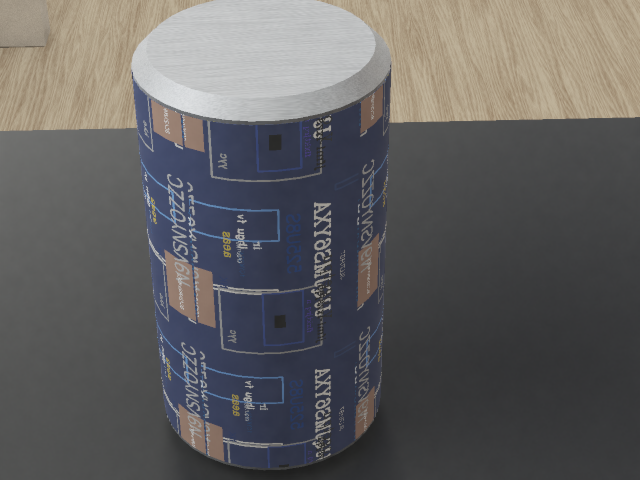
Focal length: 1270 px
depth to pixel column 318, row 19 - 33 cm
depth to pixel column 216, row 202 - 31 cm
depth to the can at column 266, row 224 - 31 cm
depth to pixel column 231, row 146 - 30 cm
